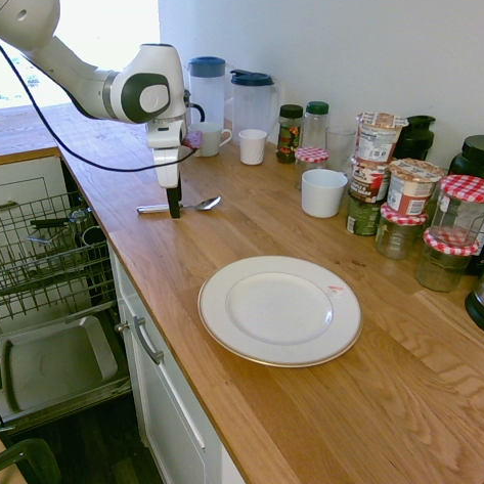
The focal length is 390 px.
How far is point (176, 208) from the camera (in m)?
0.862
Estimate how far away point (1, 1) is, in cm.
46.8
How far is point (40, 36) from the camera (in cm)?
52.3
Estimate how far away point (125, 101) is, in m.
0.667
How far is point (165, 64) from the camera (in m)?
0.716
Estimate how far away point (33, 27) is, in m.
0.506
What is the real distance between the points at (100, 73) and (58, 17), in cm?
16.8
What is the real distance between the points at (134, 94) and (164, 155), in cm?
12.9
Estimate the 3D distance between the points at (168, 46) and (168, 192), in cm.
28.0
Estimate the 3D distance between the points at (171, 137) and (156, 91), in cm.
8.9
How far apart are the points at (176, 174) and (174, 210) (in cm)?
11.6
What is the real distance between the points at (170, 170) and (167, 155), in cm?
3.0
